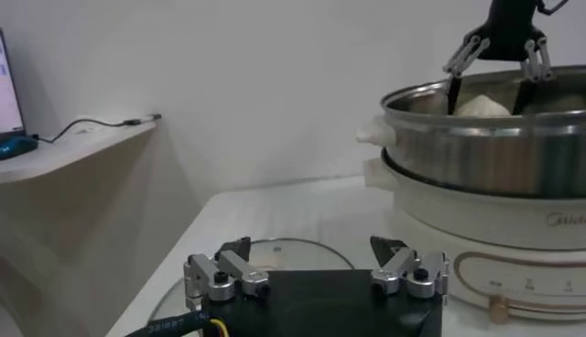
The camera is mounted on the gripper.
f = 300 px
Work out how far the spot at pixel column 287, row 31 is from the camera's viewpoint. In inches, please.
The camera is 25.3 inches from the spot at pixel column 287, row 31.

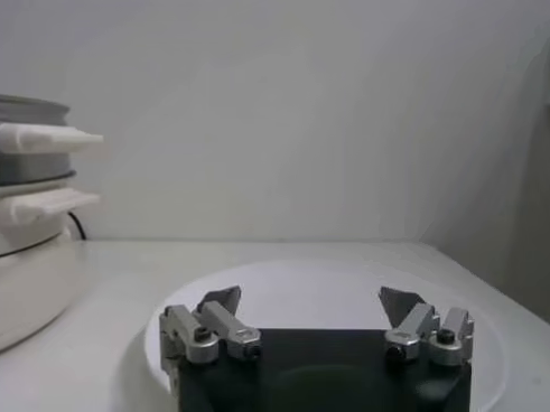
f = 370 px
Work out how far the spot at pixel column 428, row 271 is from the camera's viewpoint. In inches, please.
The camera is 21.6 inches from the spot at pixel column 428, row 271.

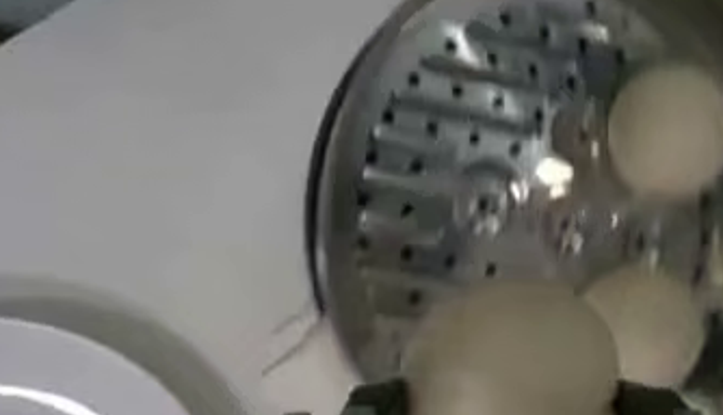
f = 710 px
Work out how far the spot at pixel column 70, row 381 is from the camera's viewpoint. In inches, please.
The camera is 19.1 inches from the spot at pixel column 70, row 381.

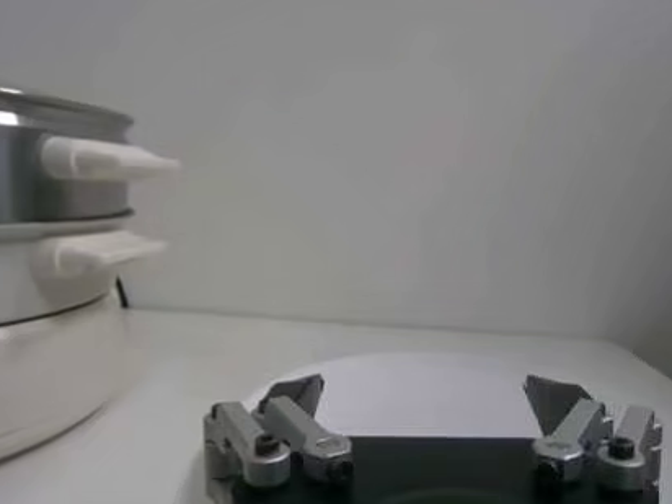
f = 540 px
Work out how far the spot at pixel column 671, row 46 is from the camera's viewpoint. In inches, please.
The camera is 24.4 inches from the spot at pixel column 671, row 46.

